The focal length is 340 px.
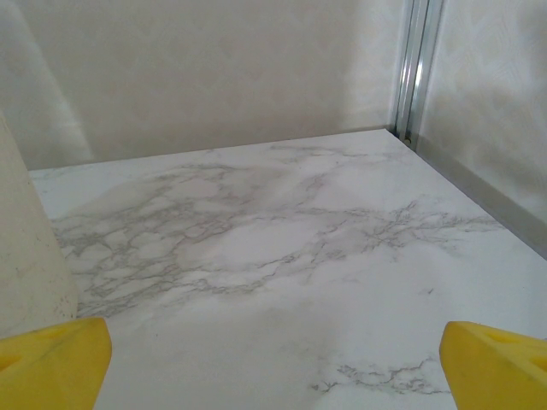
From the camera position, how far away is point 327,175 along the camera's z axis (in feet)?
1.254

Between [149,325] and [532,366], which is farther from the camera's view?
[149,325]

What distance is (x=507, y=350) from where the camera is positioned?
7.2cm

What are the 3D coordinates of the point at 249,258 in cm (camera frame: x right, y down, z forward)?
(-1.9, 4.1, 27.5)

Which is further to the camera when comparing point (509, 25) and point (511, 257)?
point (509, 25)

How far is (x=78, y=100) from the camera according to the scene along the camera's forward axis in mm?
431

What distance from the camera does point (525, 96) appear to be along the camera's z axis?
320 mm

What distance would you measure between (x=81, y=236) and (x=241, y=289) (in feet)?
0.557

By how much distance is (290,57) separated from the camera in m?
0.448

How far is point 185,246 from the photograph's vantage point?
0.957ft

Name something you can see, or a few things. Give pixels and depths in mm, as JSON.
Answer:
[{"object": "bin wall", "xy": [26, 256], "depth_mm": 177}]

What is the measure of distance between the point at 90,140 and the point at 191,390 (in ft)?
1.304

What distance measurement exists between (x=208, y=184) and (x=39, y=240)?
0.659 feet

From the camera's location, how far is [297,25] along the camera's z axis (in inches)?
16.84

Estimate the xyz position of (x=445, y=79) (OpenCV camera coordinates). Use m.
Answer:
(0.222, -0.166, 0.430)

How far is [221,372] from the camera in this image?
19.6 cm

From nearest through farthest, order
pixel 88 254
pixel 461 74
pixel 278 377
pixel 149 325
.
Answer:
pixel 278 377 < pixel 149 325 < pixel 88 254 < pixel 461 74

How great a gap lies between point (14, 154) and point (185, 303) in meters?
0.138
